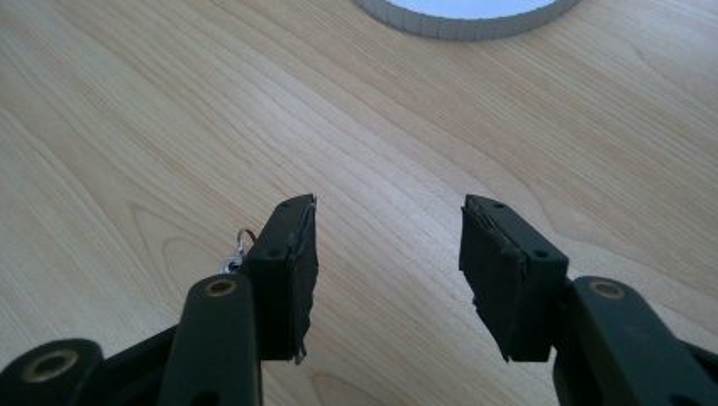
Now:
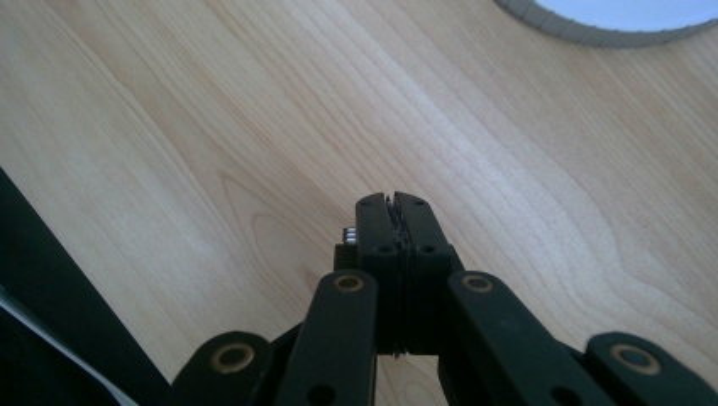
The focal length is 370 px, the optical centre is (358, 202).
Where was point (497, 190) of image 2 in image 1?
[409, 174]
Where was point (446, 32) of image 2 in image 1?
[339, 50]
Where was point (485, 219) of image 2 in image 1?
[403, 204]
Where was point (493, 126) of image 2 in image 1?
[395, 117]
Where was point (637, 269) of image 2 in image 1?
[569, 228]
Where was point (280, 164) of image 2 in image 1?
[191, 186]
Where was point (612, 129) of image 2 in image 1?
[505, 103]
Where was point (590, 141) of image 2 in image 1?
[488, 116]
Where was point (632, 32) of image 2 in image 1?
[495, 20]
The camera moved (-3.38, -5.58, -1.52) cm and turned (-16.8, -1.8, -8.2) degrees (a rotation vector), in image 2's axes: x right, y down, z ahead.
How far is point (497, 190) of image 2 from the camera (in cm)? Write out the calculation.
Match in image 1: (409, 174)
Lens distortion: small
Corrected for the turn = (409, 174) rotated by (16.8, 1.8, 8.2) degrees = (437, 68)
Disparity in y = 68 - 190 = -122 px
Pixels from centre = 68 - 202 = -134 px
Depth = (focal length · move down - pixels from centre · move ahead) / disparity = (370 · (-5.58) - (-134) · (-1.52)) / (-122) = (-2064.6 - 203.68) / (-122) = -2268.28 / (-122) = 18.6 cm
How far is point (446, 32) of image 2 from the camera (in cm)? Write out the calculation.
Match in image 1: (339, 50)
Lens distortion: small
Corrected for the turn = (339, 50) rotated by (16.8, 1.8, 8.2) degrees = (383, -99)
Disparity in y = -99 - 32 = -131 px
Pixels from centre = -99 - 202 = -301 px
Depth = (focal length · move down - pixels from centre · move ahead) / disparity = (370 · (-5.58) - (-301) · (-1.52)) / (-131) = (-2064.6 - 457.52) / (-131) = -2522.12 / (-131) = 19.3 cm
